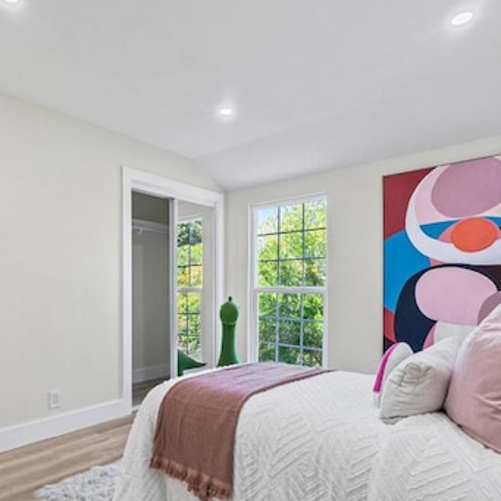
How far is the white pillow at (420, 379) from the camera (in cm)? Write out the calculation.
Edges: (460, 337), (384, 421)
Real span ≈ 38.7 cm
Span in pixels = sqrt((460 - 384)^2 + (421 - 337)^2) = 113 px
Focal length ≈ 400 px
Depth = focal length * real span / span in pixels = 400 * 38.7 / 113 = 137.0 cm
